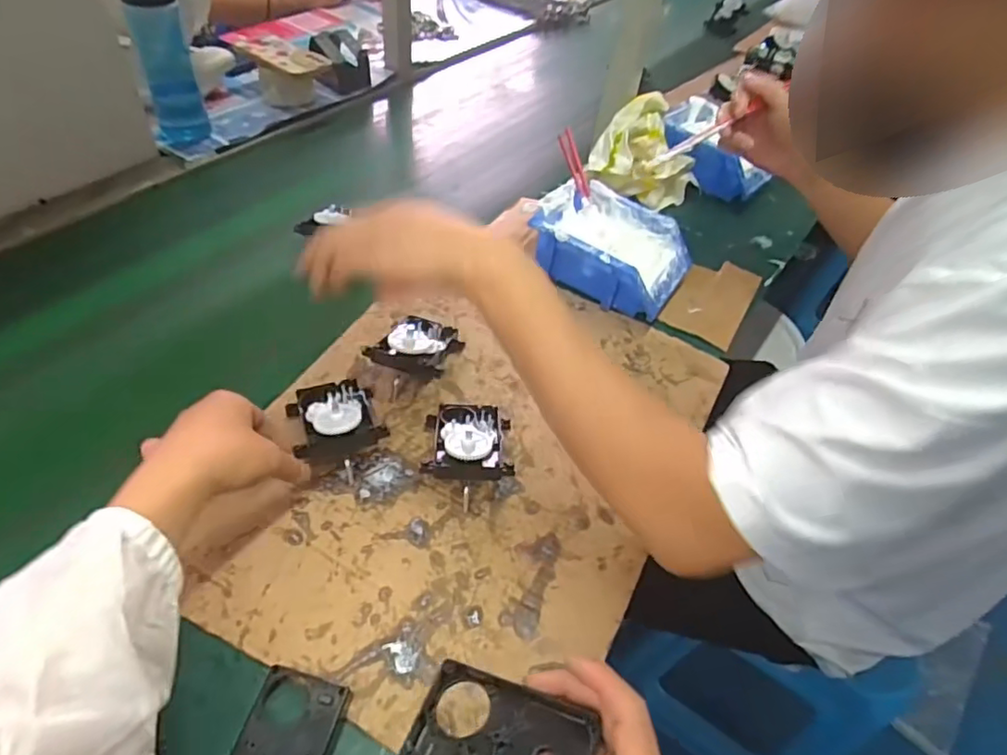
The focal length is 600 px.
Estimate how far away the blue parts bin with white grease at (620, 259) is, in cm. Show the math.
Edge pixels: (534, 212), (679, 284)
Actual size ≈ 19.8 cm
Apparent size = √((679 − 534)² + (284 − 212)²) = 162 px
Depth = focal length × actual size ÷ apparent size = 600 × 19.8 ÷ 162 = 73.3 cm
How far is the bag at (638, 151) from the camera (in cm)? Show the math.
Edge pixels: (661, 93), (613, 190)
Actual size ≈ 15.6 cm
Apparent size = √((661 − 613)² + (190 − 93)²) = 108 px
Depth = focal length × actual size ÷ apparent size = 600 × 15.6 ÷ 108 = 86.7 cm
